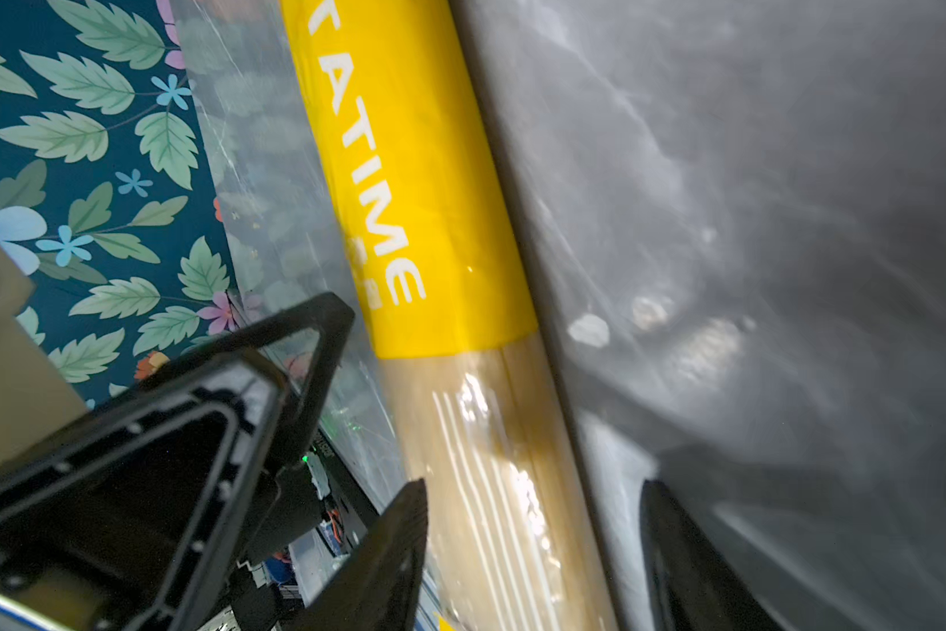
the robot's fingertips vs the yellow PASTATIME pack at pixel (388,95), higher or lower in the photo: lower
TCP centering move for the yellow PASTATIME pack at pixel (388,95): left by 34mm; up by 83mm
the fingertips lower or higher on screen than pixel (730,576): higher
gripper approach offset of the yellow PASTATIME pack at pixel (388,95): 45mm
